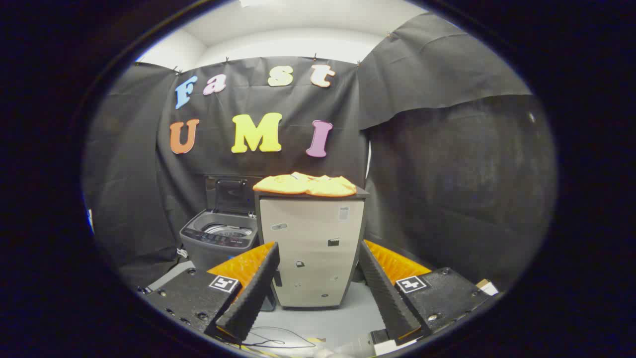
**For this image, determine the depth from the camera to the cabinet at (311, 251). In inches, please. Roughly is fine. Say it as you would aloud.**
twenty inches

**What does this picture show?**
A fisheye view past two gripper fingers shows a black-curtained space with a pale cabinet, an orange cloth on top of it, a dark top-loading washing machine and colourful letters on the back curtain.

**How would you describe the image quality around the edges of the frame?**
Black around a rounded, distorted fisheye view

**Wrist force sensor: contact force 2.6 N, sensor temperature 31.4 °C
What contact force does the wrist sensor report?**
The wrist sensor reports a contact force of 2.6 N.

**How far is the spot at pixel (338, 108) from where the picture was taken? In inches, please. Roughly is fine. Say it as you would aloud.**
forty-two inches

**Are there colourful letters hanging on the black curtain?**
Yes, colourful letters are hanging on the black curtain.

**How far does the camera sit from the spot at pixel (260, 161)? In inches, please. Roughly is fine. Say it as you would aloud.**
forty-one inches

